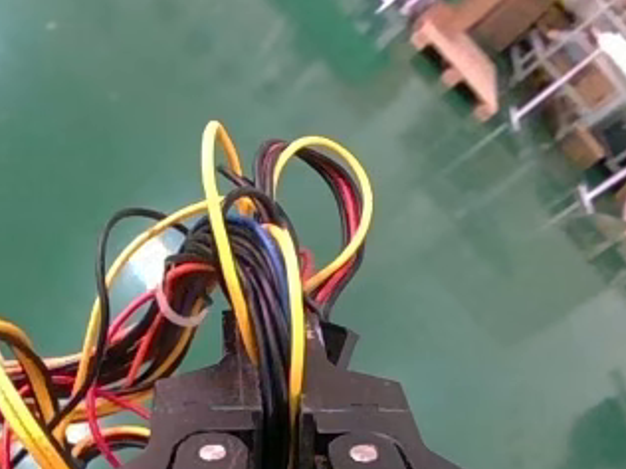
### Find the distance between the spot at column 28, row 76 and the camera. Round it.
roughly 2.6 meters

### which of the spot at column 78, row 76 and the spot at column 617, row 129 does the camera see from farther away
the spot at column 617, row 129

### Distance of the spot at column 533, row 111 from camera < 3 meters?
no

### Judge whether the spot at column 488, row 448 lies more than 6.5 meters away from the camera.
no

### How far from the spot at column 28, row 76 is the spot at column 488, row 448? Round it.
roughly 2.2 meters

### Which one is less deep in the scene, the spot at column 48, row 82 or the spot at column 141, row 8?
the spot at column 48, row 82

